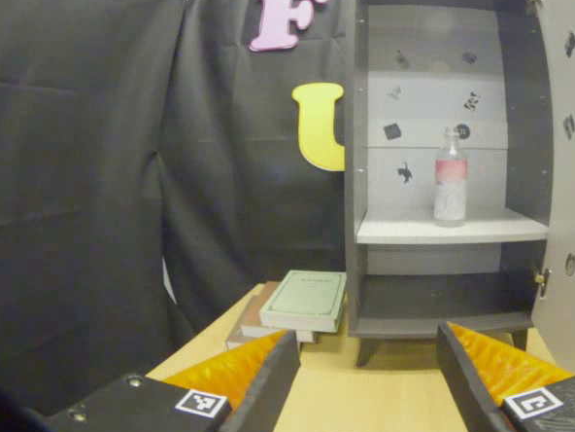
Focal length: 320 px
How far is the table at [388, 406] beyond the spot at pixel [464, 349] as seen from the camera?
around 14.2 in
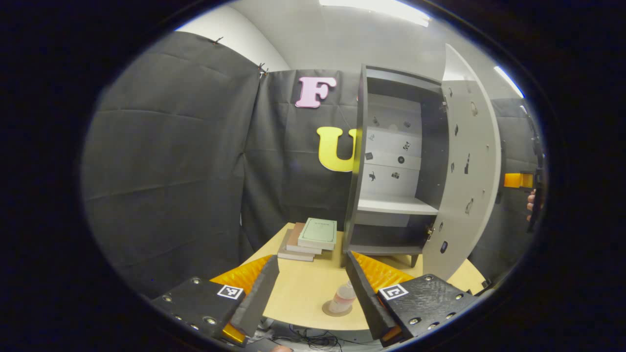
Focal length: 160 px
How far is the dark cabinet at [391, 166] beyond the bare light shelf at [396, 205] as seen from the camera?
around 7.9 in
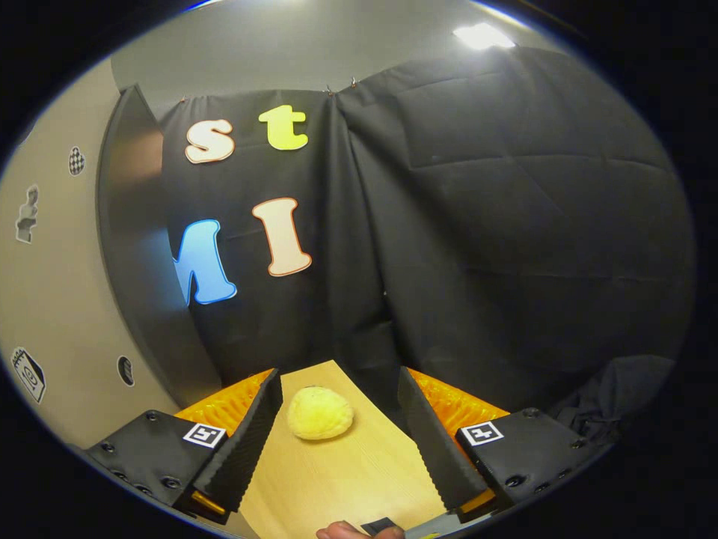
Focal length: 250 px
How far is the spot at pixel [287, 178] beyond the yellow ball at [319, 412] as seen from the camera?
around 15.0 in
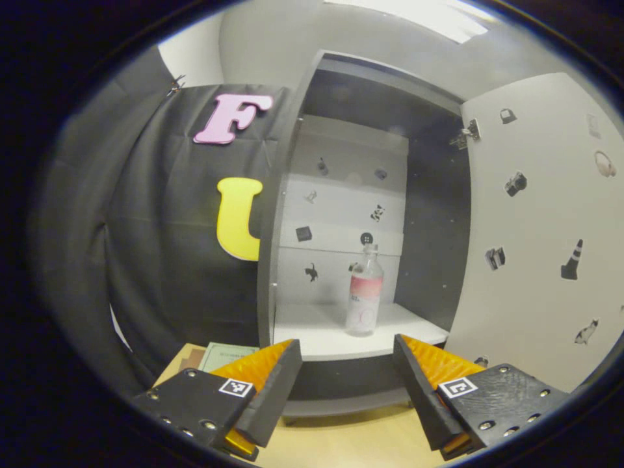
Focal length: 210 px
How far is the spot at pixel [197, 262] beyond the bottle at [364, 294] as seen from the camera?
around 11.7 in
